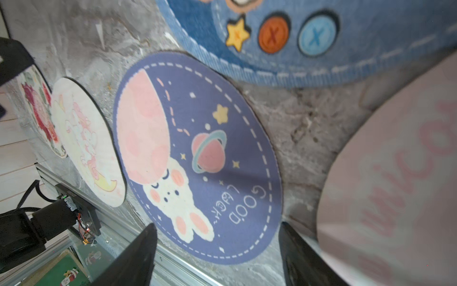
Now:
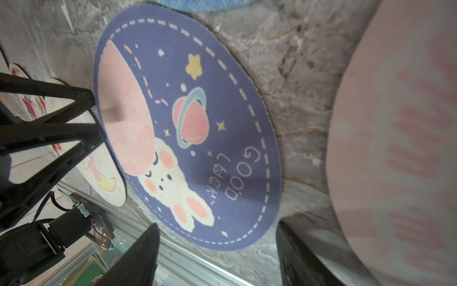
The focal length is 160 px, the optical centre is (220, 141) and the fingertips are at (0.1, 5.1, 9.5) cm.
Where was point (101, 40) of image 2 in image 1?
[133, 66]
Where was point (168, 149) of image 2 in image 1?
[181, 170]
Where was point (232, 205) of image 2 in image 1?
[234, 227]
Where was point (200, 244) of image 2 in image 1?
[194, 255]
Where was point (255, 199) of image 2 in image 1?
[255, 227]
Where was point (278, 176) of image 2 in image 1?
[278, 212]
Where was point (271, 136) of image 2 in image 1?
[277, 182]
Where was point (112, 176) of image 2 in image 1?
[114, 178]
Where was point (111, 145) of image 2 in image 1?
[120, 152]
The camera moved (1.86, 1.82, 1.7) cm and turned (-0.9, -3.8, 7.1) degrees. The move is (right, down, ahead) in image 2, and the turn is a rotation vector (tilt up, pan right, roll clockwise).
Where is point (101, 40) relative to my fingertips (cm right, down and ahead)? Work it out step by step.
In image 1: (133, 66)
Lens distortion: small
With the camera's turn undone = (133, 66) rotated by (0.9, 3.8, -7.1) degrees = (137, 76)
Shift in x = 137 - 101 = 36 px
Pixels from centre = 137 - 220 = -83 px
Depth = (focal length · move right - pixels from centre · move ahead) / shift = (160 · 1.86 - (-83) · 1.7) / 36 = (297.6 - (-141.1)) / 36 = 438.7 / 36 = 12.2 cm
Right of the camera ≈ -9.1 cm
Down from the camera ≈ -7.2 cm
Offset = (right, down, depth) - fingertips = (-9.1, -7.2, 12.2) - (0.1, 5.1, 9.5) = (-9.2, -12.3, 2.7) cm
Between the fingers? no
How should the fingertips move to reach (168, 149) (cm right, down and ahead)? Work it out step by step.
In image 1: (181, 170)
Lens distortion: small
With the camera's turn undone = (181, 170) rotated by (0.9, 3.8, -7.1) degrees = (196, 171)
Shift in x = 196 - 168 = 28 px
Pixels from centre = 196 - 220 = -24 px
Depth = (focal length · move right - pixels from centre · move ahead) / shift = (160 · 1.86 - (-24) · 1.7) / 28 = (297.6 - (-40.8)) / 28 = 338.4 / 28 = 12.1 cm
Right of the camera = (x - centre x) · depth / focal length = (168 - 220) · 12.1 / 160 = -3.9 cm
Down from the camera = (y - centre y) · depth / focal length = (149 - 141) · 12.1 / 160 = 0.6 cm
Offset = (right, down, depth) - fingertips = (-3.9, 0.6, 12.1) - (0.1, 5.1, 9.5) = (-4.0, -4.5, 2.6) cm
Between the fingers? no
